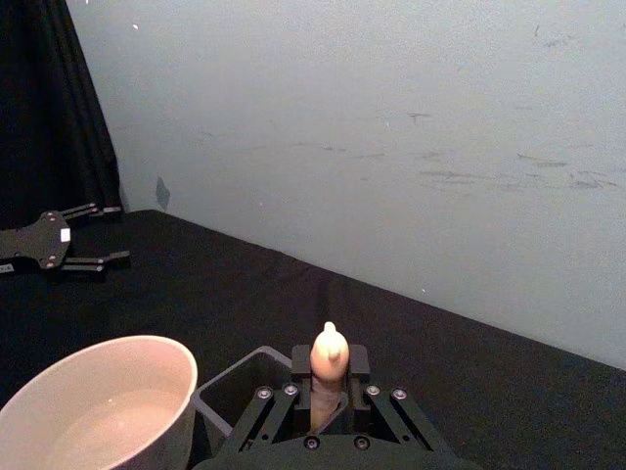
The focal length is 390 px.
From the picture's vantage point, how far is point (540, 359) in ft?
1.187

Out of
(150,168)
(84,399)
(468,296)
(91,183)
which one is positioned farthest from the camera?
(91,183)

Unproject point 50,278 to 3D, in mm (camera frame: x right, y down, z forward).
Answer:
(-246, 41, 361)

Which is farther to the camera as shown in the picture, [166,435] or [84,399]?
[84,399]

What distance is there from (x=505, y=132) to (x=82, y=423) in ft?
1.426

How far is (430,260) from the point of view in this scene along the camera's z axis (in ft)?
1.476

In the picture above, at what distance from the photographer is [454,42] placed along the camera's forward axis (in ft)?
1.155

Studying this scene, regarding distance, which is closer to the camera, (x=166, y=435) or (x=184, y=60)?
(x=166, y=435)

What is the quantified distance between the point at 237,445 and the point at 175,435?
0.537 ft

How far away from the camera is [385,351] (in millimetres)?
389

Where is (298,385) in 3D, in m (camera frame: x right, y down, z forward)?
(-0.004, 0.055, 0.141)

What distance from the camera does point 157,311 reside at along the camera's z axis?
1.606 ft

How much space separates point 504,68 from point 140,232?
680mm

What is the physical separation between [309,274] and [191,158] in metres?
0.346

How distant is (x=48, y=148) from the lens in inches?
35.19

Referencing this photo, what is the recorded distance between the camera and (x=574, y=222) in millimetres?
337

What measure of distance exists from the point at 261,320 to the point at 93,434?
0.198 metres

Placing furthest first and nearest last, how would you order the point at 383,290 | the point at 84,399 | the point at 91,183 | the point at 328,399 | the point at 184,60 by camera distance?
the point at 91,183 > the point at 184,60 > the point at 383,290 > the point at 84,399 > the point at 328,399

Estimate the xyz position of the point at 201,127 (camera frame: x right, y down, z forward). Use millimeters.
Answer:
(-191, -187, 667)

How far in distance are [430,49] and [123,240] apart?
2.049 feet

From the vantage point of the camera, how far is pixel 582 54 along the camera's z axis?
0.295m

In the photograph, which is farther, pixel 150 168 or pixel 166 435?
pixel 150 168

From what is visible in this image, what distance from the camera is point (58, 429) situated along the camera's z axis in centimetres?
28.6
